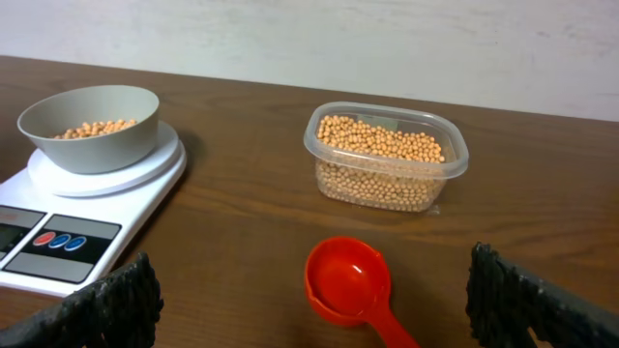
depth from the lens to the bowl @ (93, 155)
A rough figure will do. 28 cm
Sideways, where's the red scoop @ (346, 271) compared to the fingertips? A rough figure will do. 3 cm right
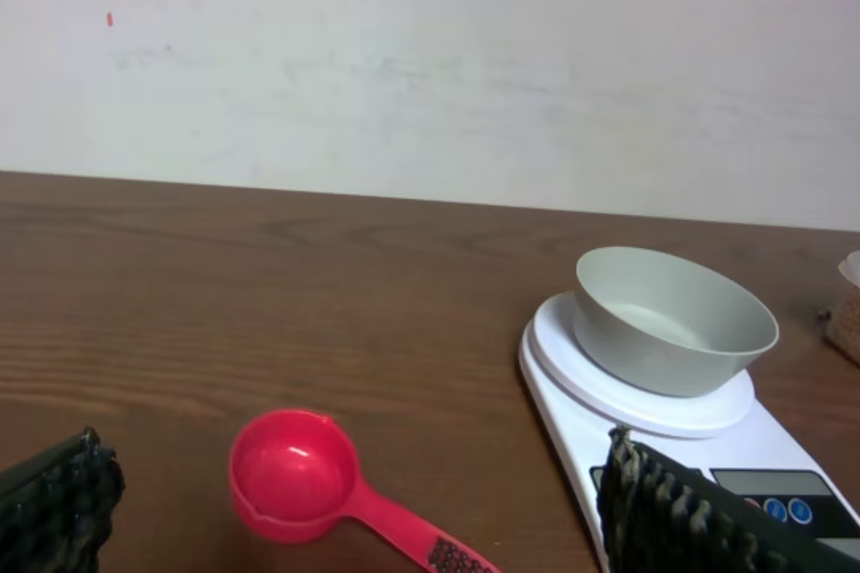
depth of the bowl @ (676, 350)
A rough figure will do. 28 cm
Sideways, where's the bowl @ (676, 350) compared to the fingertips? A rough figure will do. 17 cm right
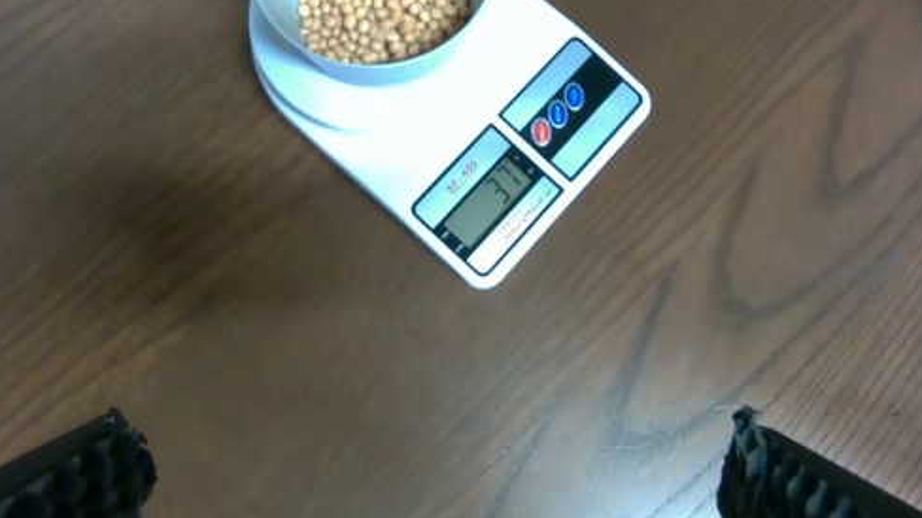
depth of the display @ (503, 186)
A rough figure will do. 34 cm
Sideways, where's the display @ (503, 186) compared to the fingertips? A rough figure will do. 4 cm right
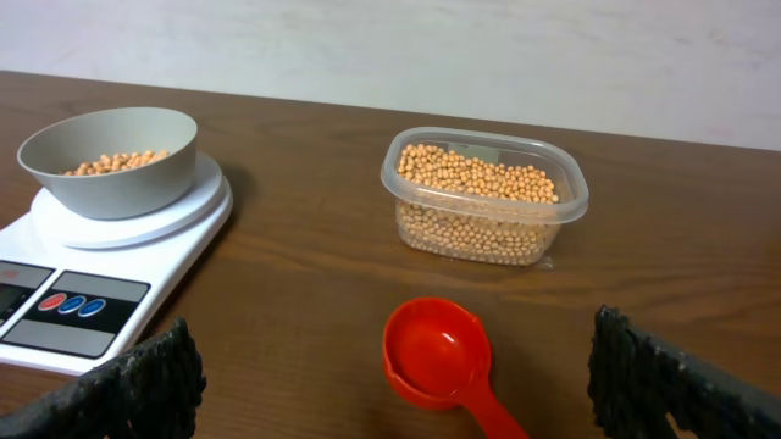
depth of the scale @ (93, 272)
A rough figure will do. 28 cm
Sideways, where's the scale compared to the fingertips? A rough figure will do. 21 cm left
